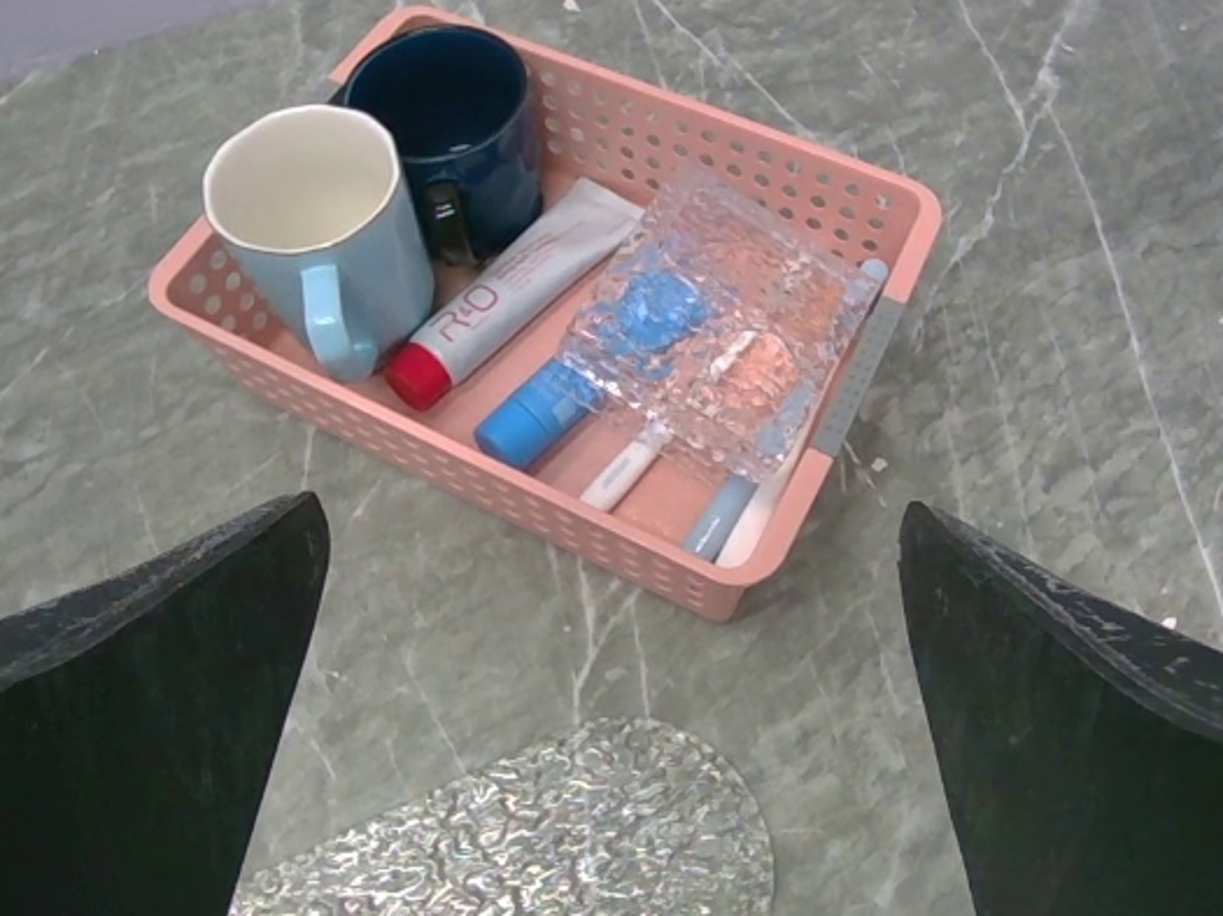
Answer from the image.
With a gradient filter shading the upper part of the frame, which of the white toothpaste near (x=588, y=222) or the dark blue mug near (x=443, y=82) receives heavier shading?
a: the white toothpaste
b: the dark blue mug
b

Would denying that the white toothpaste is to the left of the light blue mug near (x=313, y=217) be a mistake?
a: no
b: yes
a

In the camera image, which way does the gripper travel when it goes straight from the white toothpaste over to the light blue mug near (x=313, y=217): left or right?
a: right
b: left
b

